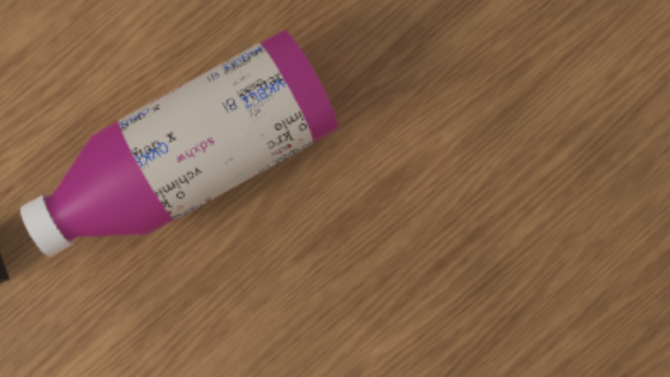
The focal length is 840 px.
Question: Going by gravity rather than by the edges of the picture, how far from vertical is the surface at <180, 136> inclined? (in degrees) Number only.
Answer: 89

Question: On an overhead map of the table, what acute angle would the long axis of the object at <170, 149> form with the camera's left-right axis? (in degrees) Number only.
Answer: 30

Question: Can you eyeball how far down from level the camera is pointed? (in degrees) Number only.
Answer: 83

